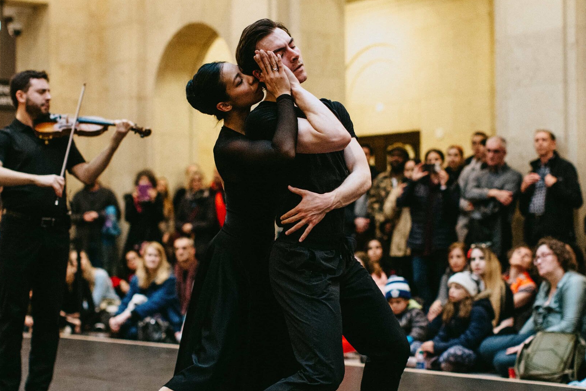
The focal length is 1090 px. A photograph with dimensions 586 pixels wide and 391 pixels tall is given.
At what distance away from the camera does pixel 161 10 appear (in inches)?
630

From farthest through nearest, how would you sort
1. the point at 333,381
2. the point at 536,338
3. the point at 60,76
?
the point at 60,76, the point at 536,338, the point at 333,381

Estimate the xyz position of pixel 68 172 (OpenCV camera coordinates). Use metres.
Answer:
(-1.38, -0.14, 6.71)

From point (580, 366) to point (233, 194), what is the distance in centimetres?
410

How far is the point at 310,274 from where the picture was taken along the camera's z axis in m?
4.21

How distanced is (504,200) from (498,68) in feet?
5.35

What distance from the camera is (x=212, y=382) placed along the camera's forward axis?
14.1ft

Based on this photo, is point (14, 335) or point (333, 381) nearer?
point (333, 381)

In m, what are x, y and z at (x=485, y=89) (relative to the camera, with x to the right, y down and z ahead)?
(2.82, -1.56, 15.93)

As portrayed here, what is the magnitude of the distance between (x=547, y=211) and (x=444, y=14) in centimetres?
731

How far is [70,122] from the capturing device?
6412 millimetres

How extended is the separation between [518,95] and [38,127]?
5.79 meters

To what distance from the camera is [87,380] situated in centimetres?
776

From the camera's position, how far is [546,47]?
1054 cm

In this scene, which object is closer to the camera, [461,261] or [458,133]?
[461,261]

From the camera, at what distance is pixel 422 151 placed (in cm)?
1699

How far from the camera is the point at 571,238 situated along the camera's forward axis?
32.4ft

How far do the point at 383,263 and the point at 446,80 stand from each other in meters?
6.07

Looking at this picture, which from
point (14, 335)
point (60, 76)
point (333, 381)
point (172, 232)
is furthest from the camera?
point (60, 76)

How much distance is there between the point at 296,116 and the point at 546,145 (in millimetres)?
6291

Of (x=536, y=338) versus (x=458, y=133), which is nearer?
(x=536, y=338)

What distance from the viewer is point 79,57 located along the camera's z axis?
53.9ft

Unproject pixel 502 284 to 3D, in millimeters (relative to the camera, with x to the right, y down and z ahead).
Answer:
(1690, 715, 8739)
